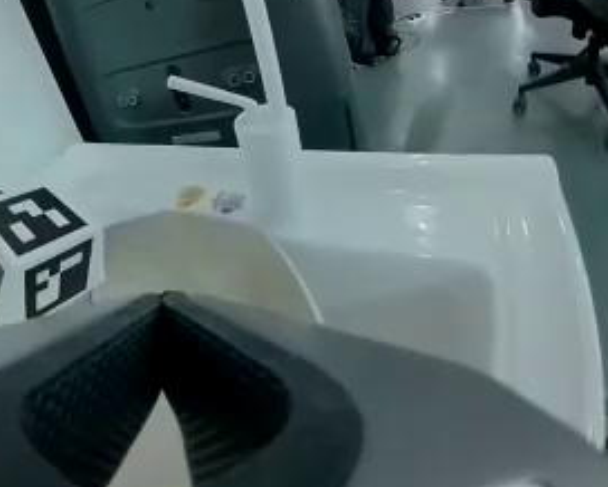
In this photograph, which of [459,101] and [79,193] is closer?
[79,193]

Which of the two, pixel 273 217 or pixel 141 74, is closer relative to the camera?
pixel 273 217

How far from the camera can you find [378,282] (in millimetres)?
304

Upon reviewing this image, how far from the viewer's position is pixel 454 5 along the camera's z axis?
7.570 ft

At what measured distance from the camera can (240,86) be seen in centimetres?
49.8

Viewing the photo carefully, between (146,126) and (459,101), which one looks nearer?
(146,126)

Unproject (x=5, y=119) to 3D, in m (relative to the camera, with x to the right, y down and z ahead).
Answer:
(-0.495, -0.184, 0.393)

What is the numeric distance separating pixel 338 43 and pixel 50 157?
573 mm

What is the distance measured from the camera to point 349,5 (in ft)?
5.027

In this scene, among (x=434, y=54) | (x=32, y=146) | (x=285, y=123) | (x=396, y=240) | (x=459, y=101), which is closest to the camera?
(x=285, y=123)

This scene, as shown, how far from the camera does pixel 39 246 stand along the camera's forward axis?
14.2 cm

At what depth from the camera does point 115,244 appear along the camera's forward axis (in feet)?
1.163

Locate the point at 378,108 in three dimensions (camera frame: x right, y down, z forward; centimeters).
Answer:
(37.3, -59.4, 155.4)

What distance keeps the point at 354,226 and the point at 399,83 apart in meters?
1.597

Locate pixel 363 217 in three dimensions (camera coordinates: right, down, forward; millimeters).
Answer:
(55, -23, 336)

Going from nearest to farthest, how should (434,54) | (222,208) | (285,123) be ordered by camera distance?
(285,123), (222,208), (434,54)

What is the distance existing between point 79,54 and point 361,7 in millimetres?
1590

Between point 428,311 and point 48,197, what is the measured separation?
28.5 cm

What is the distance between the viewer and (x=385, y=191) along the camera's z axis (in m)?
0.347

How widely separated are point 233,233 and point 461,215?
0.210 meters

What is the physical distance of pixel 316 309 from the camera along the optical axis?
272mm

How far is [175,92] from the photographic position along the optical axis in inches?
19.63

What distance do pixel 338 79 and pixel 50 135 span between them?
0.538 m
